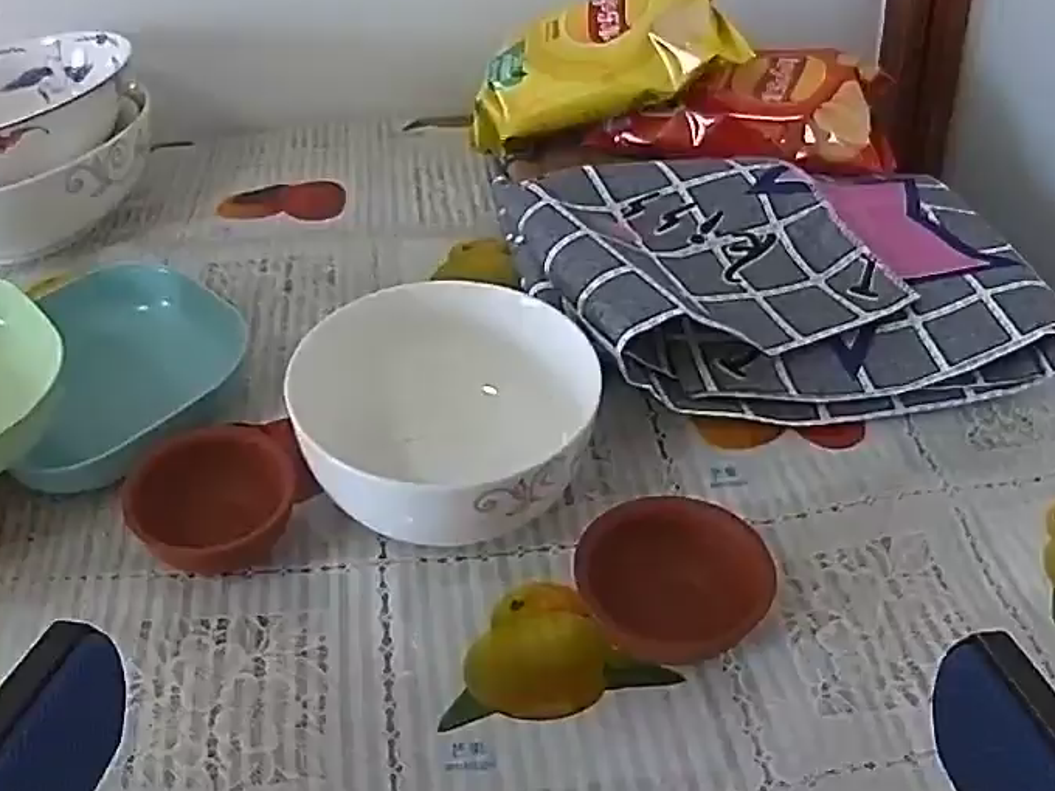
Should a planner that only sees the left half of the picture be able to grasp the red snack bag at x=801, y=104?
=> no
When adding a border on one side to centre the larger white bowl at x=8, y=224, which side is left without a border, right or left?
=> right
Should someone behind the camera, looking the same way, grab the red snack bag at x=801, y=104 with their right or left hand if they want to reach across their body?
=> left
